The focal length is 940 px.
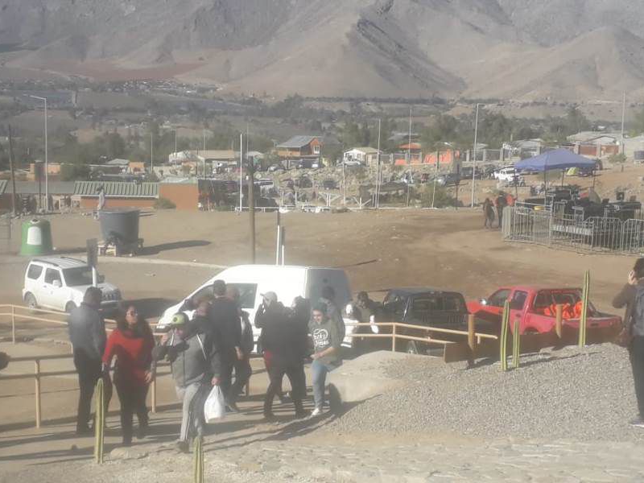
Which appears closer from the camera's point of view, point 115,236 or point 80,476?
point 80,476

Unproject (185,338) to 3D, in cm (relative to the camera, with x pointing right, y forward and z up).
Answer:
(-122, 841, -87)

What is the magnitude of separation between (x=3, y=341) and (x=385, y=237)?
20.2 m

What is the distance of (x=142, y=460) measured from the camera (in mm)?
8124

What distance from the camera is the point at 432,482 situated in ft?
21.7

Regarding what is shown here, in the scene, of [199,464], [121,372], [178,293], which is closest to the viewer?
[199,464]

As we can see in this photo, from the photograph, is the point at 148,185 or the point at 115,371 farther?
the point at 148,185

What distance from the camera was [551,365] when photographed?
34.7ft

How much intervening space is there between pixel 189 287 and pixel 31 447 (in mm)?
18488

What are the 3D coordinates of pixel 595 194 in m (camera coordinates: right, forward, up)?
(9.54, 33.00, 1.64)

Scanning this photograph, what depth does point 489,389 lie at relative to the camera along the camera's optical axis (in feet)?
31.8

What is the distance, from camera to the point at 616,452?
7.37 m

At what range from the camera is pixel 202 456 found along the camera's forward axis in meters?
6.09

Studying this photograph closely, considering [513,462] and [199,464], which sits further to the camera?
[513,462]

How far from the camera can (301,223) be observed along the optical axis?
137 feet

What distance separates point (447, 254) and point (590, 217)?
4.83m

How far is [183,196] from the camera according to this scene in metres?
54.8

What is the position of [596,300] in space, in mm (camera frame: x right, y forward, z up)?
(6864, 23615, -1478)

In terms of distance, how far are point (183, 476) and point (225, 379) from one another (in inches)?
87.4

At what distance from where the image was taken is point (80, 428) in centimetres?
960

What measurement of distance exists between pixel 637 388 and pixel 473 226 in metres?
31.3

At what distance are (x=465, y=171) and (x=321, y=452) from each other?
70.6 meters

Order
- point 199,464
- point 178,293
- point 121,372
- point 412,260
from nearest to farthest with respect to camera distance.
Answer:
point 199,464
point 121,372
point 178,293
point 412,260
